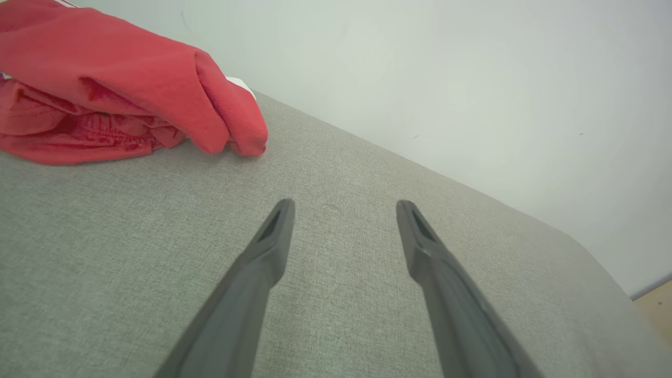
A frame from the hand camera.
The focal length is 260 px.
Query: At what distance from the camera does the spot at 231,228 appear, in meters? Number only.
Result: 0.210
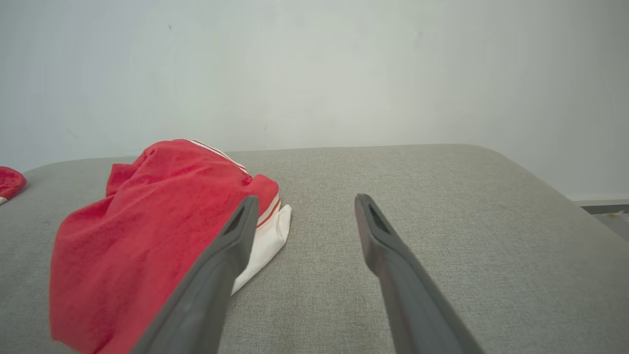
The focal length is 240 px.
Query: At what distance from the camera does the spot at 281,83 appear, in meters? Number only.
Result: 0.604
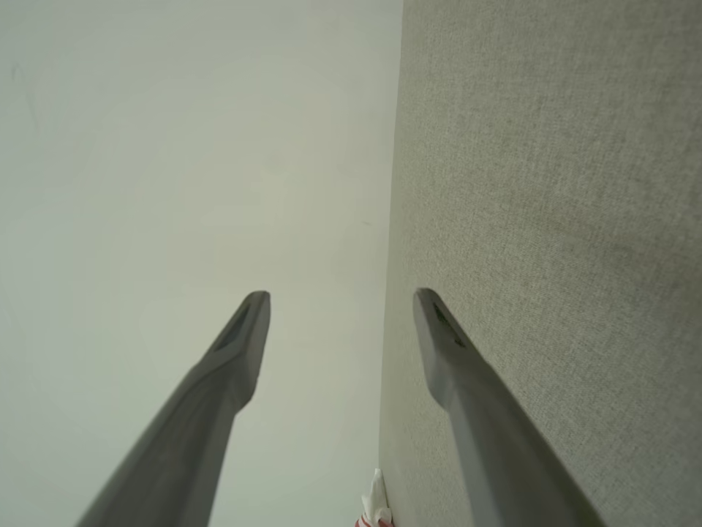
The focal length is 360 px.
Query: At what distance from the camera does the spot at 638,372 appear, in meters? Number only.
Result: 0.123
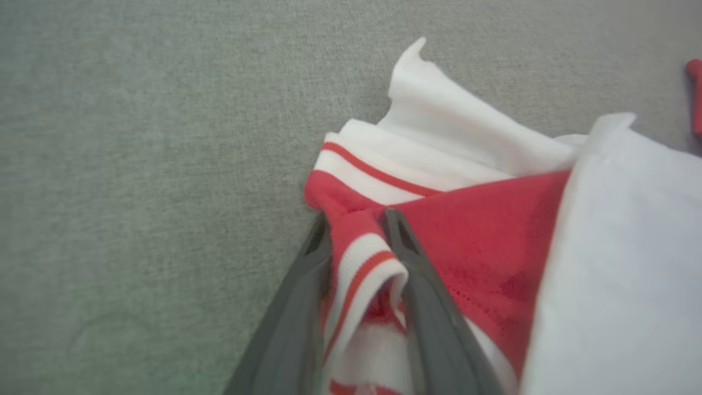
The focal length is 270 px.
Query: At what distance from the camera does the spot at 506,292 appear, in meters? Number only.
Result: 0.098
